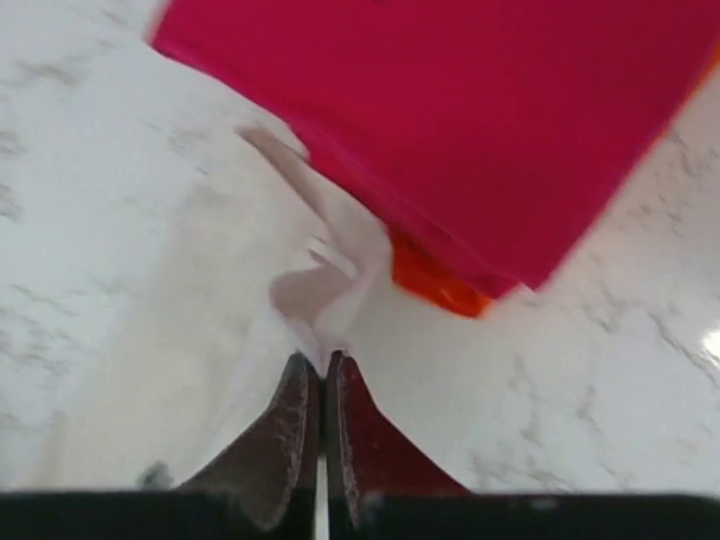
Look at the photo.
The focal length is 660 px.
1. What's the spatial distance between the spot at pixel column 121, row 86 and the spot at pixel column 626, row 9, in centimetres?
It's about 32.0 centimetres.
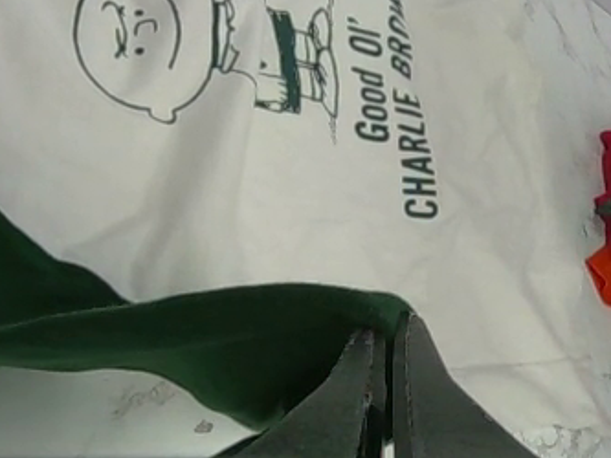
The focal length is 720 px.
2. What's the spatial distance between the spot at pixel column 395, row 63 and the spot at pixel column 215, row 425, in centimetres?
It's about 32.4 centimetres.
